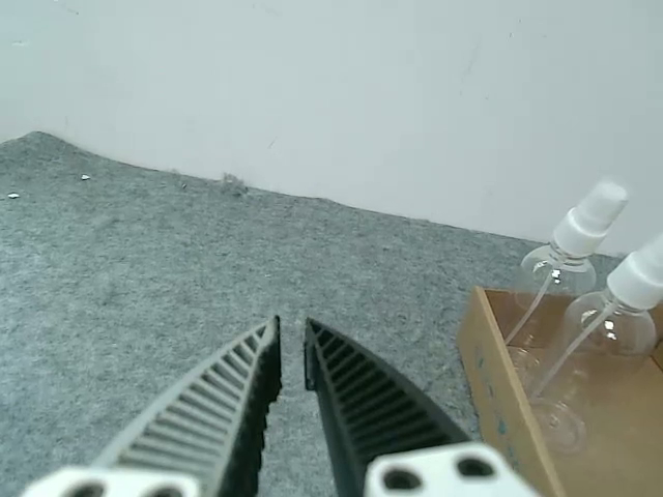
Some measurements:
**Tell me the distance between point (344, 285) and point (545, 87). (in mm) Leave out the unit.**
243

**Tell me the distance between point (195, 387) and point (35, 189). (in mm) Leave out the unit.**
459

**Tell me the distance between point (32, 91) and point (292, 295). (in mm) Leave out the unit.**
387

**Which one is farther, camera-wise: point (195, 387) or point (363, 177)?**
point (363, 177)

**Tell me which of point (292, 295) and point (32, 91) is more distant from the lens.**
point (32, 91)

